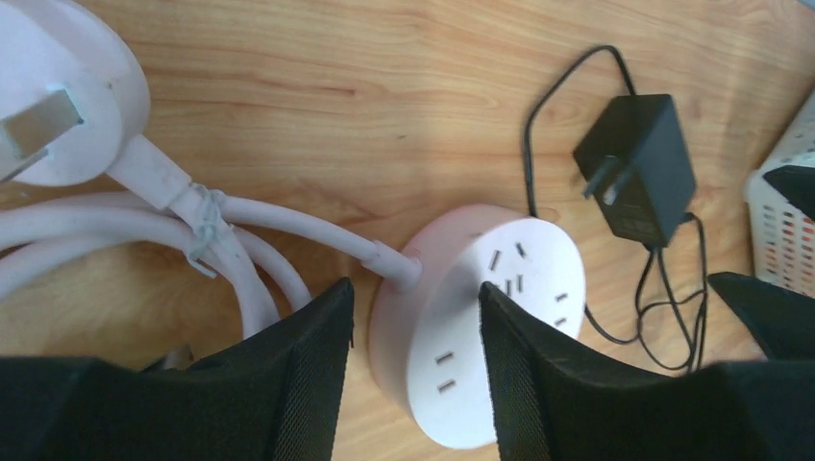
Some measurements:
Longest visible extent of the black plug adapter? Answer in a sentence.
The maximum extent of the black plug adapter is roughly 83 millimetres.
